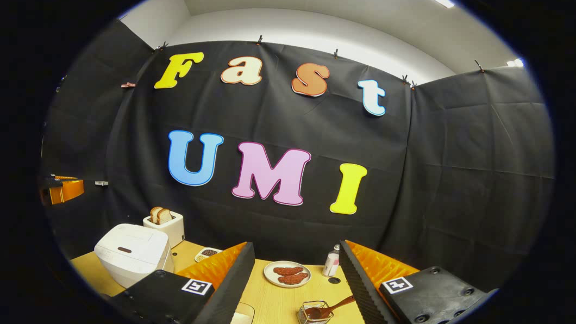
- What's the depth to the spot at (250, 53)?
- Roughly 84.3 centimeters from the viewpoint.
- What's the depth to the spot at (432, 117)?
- Roughly 78.7 centimeters from the viewpoint.
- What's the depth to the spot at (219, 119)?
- Roughly 81.6 centimeters from the viewpoint.
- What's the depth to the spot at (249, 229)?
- Roughly 81.6 centimeters from the viewpoint.
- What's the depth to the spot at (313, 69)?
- Roughly 88.8 centimeters from the viewpoint.
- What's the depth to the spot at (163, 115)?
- Roughly 76.0 centimeters from the viewpoint.
